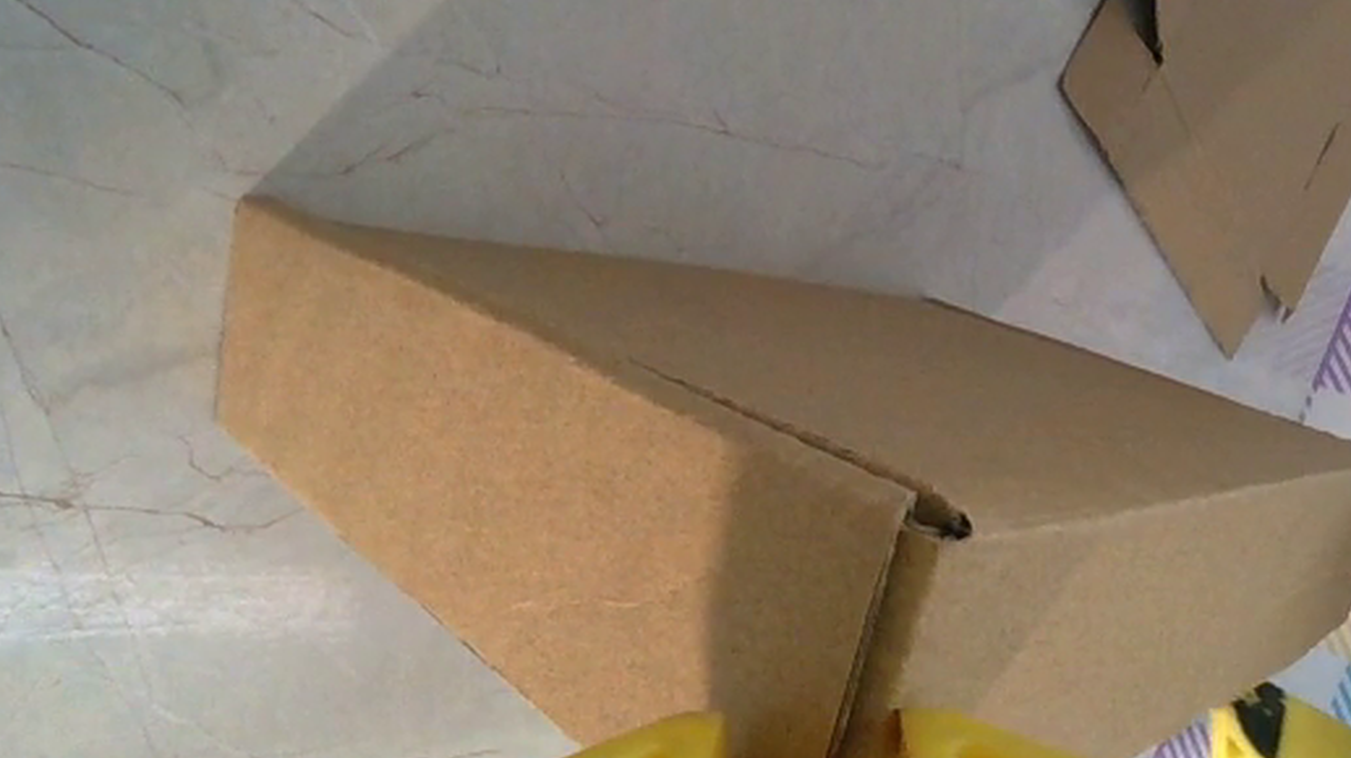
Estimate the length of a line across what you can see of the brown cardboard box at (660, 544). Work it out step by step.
Physical span ≈ 16.7 cm
Edge pixels: (220, 402), (1190, 715)
Span in the image = √((1190 − 220)² + (715 − 402)²) = 1019 px
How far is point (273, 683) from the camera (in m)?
0.20
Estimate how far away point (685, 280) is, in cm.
20.8
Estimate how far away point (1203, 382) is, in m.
0.53
